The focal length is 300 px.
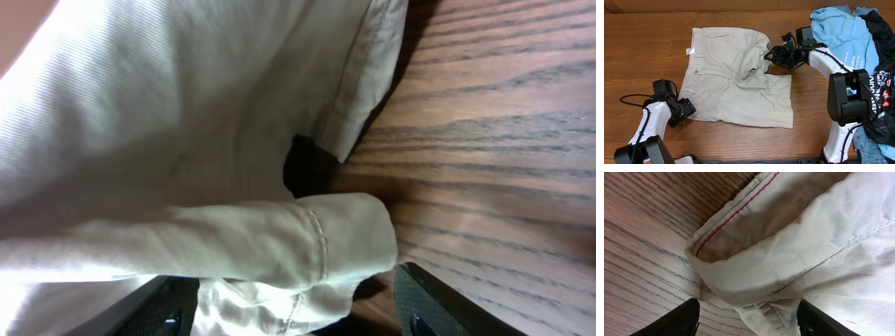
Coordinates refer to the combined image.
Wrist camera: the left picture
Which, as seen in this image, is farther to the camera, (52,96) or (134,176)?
(134,176)

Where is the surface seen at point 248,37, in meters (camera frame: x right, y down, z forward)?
(-0.016, -0.043, 0.101)

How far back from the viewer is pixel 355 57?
12.8 centimetres

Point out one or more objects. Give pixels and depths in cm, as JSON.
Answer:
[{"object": "folded hem", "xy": [352, 239], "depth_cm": 11.5}]

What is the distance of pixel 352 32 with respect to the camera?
0.12m

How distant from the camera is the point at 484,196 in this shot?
108 mm

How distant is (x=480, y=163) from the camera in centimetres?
10.7

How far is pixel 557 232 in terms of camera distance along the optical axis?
9.4cm

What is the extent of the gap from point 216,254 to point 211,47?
64 millimetres

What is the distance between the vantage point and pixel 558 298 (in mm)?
96

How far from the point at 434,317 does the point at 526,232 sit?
0.182 feet

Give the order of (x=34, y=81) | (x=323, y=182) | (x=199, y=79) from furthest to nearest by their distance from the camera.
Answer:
(x=323, y=182) > (x=199, y=79) > (x=34, y=81)

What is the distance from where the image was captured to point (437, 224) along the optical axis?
0.12 meters

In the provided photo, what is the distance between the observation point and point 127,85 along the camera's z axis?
0.09 metres

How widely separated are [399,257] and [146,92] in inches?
4.80

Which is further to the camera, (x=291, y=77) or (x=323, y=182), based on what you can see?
(x=323, y=182)

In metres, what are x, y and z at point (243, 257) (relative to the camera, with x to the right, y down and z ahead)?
(-0.016, 0.029, 0.096)

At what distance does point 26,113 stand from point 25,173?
0.66 inches
